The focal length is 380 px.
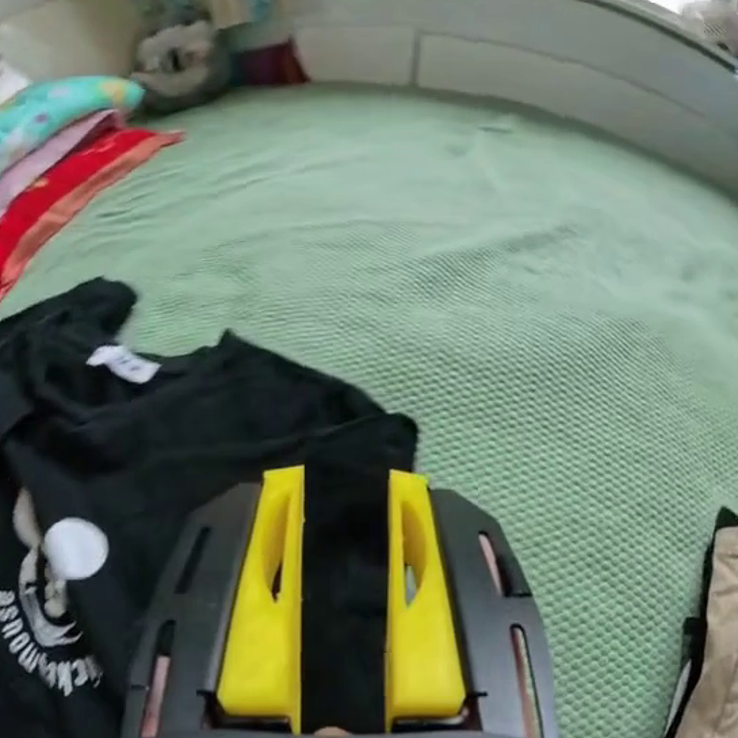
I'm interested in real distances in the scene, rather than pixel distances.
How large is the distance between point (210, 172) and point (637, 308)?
72.3 centimetres

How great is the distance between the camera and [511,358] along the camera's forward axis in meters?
0.33

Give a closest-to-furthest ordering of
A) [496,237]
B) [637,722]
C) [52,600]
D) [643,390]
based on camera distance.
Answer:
[637,722], [52,600], [643,390], [496,237]

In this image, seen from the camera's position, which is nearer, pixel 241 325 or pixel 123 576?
pixel 123 576

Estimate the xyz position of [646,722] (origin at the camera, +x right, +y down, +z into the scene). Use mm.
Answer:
(192, 207, 131)

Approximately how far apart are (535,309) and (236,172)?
56.7 cm

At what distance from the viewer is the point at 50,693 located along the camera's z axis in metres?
0.14

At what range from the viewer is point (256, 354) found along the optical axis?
316 mm

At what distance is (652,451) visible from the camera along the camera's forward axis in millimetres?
266

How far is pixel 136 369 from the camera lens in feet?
1.02

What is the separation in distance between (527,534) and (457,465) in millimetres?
70

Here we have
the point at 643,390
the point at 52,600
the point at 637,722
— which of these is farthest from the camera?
the point at 643,390

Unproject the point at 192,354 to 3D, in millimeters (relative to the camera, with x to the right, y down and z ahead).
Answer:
(-161, -21, 334)

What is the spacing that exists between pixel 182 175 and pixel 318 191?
1.128 ft

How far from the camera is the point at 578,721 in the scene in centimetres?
14.1

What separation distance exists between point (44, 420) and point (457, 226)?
1.638 ft

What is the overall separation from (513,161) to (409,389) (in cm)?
62.1

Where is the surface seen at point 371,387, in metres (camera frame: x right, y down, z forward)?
(0.002, 0.015, 0.305)

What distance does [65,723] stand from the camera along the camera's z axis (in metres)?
0.13

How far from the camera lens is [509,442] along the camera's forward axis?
0.900 feet

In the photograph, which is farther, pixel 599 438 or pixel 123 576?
pixel 599 438

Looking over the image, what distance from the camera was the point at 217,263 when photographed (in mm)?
435

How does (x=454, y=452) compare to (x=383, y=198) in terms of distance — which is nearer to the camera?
(x=454, y=452)
